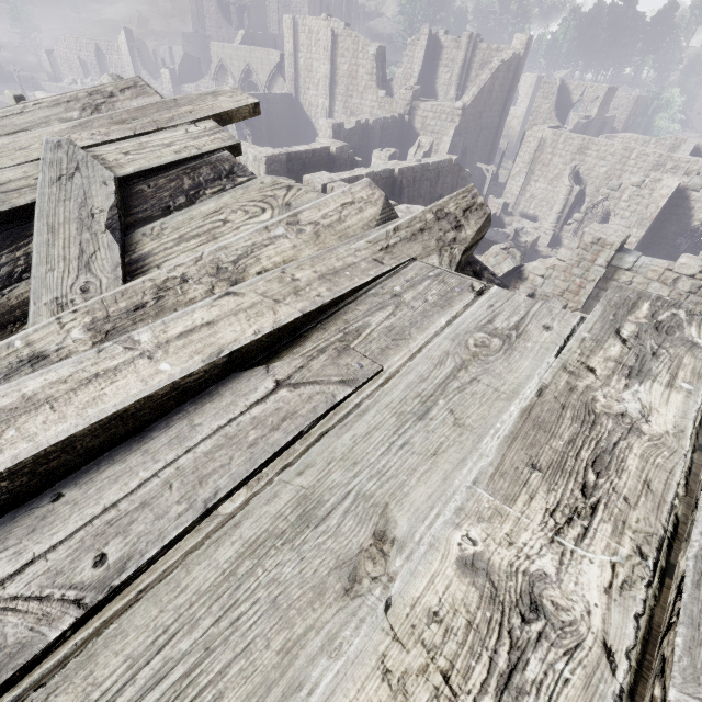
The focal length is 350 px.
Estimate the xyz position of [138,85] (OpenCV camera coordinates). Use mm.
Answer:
(-2421, -3034, 4004)

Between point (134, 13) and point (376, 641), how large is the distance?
111 meters

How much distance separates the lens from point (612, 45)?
260 feet

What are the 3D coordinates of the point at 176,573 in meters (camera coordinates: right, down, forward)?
(-0.57, 0.72, 1.14)

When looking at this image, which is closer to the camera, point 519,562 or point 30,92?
point 519,562

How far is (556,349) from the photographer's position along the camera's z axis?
1.85 metres

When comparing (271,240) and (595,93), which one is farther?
(595,93)

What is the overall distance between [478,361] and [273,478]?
1.14 meters

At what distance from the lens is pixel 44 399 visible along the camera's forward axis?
59.5 inches

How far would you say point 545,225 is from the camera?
86.3 feet

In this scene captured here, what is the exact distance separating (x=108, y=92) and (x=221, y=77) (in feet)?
162

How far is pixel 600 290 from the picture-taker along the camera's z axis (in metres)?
13.6

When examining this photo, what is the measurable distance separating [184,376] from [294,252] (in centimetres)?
157

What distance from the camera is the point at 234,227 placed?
9.71 feet

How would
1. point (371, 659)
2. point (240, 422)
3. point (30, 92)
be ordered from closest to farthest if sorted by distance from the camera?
point (371, 659), point (240, 422), point (30, 92)

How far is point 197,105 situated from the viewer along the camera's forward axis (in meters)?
3.91

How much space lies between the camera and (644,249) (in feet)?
76.0

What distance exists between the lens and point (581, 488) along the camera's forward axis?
1258mm

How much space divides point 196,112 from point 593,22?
11701 cm

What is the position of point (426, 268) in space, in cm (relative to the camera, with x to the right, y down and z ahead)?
(55, -60, 255)

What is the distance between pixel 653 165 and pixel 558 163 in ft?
19.6

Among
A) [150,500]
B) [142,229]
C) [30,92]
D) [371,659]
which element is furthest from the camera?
[30,92]

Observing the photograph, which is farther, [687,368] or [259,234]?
[259,234]
